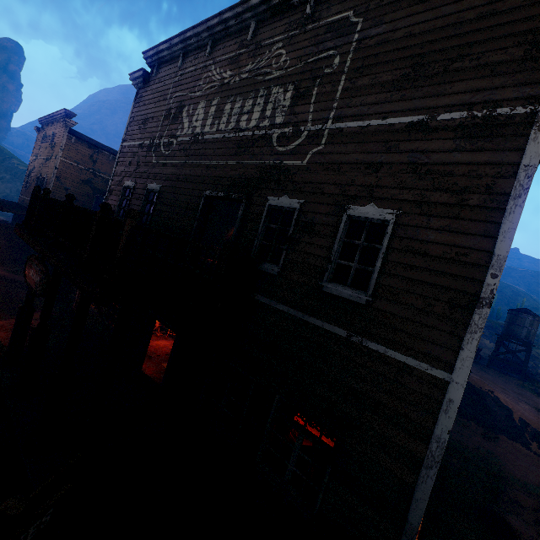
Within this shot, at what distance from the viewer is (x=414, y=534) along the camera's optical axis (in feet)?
12.5

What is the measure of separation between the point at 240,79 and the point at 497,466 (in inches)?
748

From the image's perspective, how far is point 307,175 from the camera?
5914 mm

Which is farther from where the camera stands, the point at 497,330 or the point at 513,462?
the point at 497,330

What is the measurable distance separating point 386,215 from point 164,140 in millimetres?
8688

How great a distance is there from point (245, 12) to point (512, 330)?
3395 centimetres

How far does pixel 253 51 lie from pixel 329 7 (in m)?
2.35

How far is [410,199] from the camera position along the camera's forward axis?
459cm

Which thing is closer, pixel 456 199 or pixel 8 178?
pixel 456 199

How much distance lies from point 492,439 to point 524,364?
50.5 ft

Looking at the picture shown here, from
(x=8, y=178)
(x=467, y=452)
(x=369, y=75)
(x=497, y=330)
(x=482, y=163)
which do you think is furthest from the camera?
(x=8, y=178)

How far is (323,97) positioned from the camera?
6.03 m

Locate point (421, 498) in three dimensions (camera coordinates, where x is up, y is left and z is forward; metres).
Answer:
(-3.25, -2.15, 3.84)

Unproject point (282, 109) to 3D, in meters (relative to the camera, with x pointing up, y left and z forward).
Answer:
(4.00, -0.30, 6.73)

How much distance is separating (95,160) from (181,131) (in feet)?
63.3

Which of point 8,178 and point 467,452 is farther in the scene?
point 8,178

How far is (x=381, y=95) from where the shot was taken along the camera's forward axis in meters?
5.23

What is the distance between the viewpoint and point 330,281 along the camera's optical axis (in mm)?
5250

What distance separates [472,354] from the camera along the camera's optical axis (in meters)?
3.76

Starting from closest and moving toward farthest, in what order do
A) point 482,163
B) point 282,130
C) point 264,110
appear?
point 482,163 < point 282,130 < point 264,110

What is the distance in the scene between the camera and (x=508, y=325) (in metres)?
27.2

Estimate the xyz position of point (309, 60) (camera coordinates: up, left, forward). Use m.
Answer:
(5.01, -0.94, 6.45)

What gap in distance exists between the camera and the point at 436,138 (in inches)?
177
